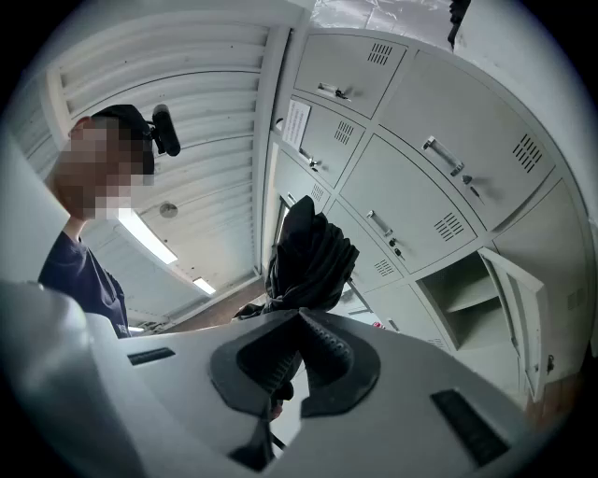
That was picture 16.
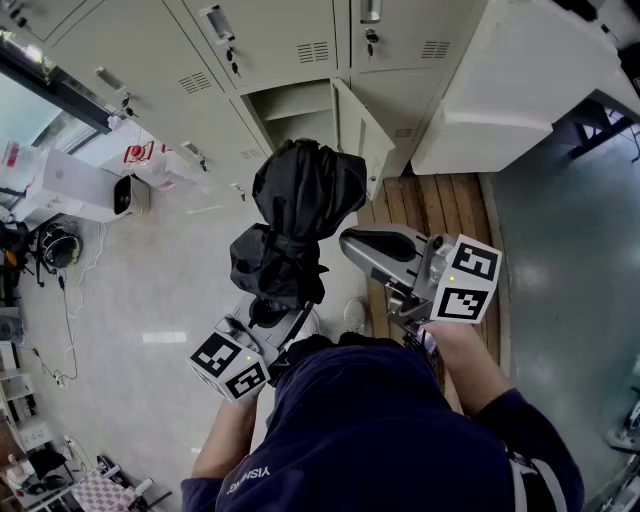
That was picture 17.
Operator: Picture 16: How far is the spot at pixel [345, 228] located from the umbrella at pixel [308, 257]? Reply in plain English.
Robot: The estimated distance from the umbrella at pixel [308, 257] to the spot at pixel [345, 228] is 511 millimetres.
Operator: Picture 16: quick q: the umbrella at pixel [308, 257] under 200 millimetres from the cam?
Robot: Yes.
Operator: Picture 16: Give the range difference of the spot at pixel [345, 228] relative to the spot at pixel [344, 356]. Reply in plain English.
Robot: Along the optical axis, the spot at pixel [345, 228] is offset behind the spot at pixel [344, 356] by 530 millimetres.
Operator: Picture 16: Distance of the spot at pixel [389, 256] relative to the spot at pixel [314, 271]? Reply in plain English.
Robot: The straight-line distance between the spot at pixel [314, 271] and the spot at pixel [389, 256] is 483 millimetres.
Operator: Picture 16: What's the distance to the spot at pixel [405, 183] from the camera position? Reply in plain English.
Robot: The z-distance from the camera to the spot at pixel [405, 183] is 338 millimetres.
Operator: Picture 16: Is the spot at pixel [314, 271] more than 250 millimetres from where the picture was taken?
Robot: No.
